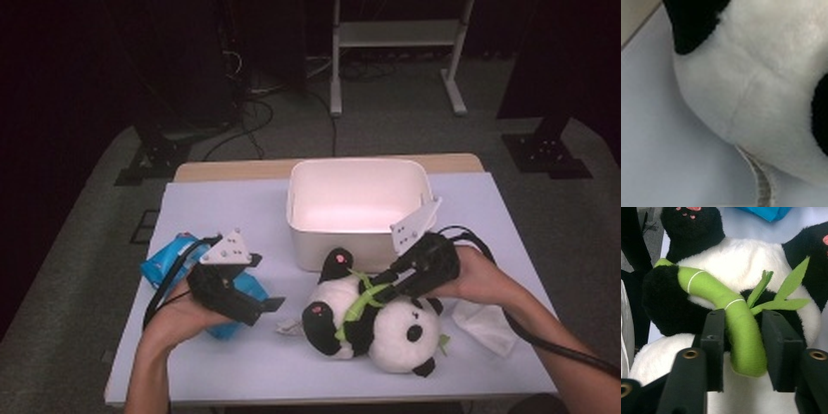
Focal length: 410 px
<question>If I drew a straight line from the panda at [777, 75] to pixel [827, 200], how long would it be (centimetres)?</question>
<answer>Roughly 10.0 cm in a straight line.</answer>
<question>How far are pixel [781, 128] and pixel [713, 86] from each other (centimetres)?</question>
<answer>Just about 3.7 cm.</answer>
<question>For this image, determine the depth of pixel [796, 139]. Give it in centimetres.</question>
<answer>Roughly 18.9 cm from the viewpoint.</answer>
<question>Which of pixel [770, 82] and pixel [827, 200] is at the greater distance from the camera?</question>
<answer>I'd go with pixel [827, 200].</answer>
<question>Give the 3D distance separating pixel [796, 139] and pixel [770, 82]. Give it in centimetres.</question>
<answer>roughly 2.9 cm</answer>
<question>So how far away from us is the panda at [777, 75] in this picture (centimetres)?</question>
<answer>It's 17.8 cm away.</answer>
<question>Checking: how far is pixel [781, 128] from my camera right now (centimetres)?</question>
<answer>Roughly 18.8 cm from the viewpoint.</answer>
